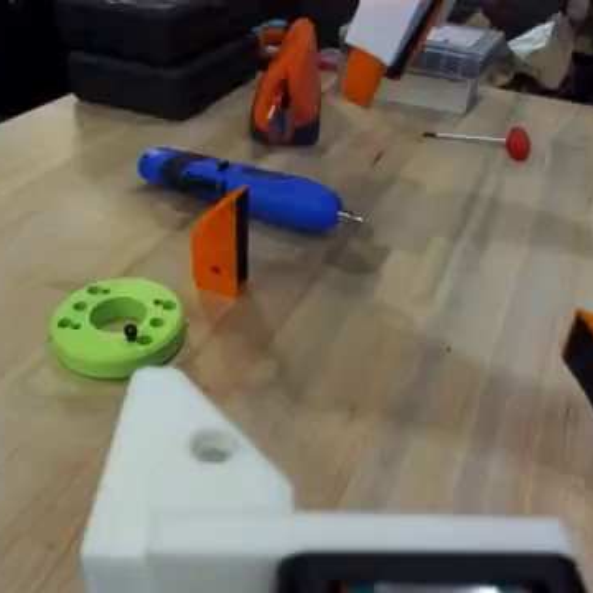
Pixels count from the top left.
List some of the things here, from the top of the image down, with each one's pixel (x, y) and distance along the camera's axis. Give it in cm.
clear plastic box: [460, 51], 74.9 cm
black plastic case: [177, 93], 70.7 cm
red handled screwdriver: [516, 142], 69.8 cm
blue electric screwdriver: [297, 203], 51.9 cm
green plastic ring: [111, 328], 42.3 cm

